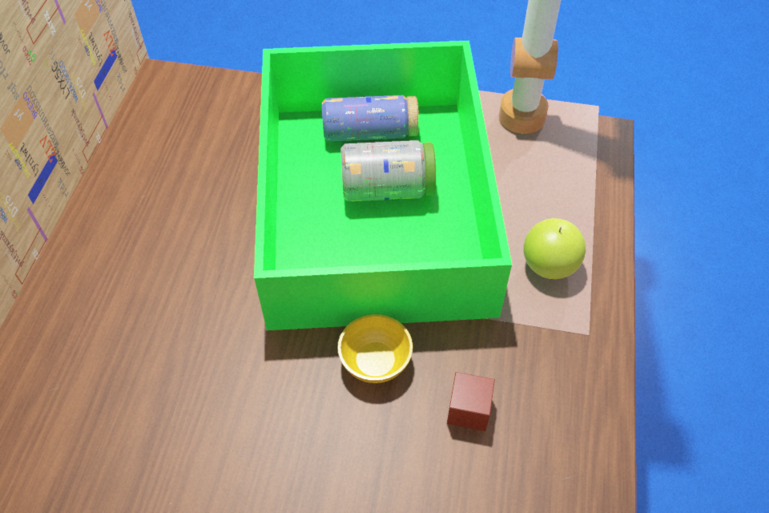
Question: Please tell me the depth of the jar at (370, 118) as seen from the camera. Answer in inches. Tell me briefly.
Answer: The depth of the jar at (370, 118) is 44.8 in.

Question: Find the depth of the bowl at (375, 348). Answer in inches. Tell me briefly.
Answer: The z-distance from the camera to the bowl at (375, 348) is 38.5 in.

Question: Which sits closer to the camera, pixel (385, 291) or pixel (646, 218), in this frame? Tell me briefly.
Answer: Pixel (385, 291) and pixel (646, 218) differ in depth, and the closer of them is pixel (385, 291).

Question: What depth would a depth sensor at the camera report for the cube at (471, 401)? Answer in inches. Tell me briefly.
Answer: The cube at (471, 401) lies at roughly 35.0 in from the camera.

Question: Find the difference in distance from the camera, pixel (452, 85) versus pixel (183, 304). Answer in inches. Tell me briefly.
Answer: The additional distance from the camera to pixel (452, 85), beyond pixel (183, 304), is 7.0 in.

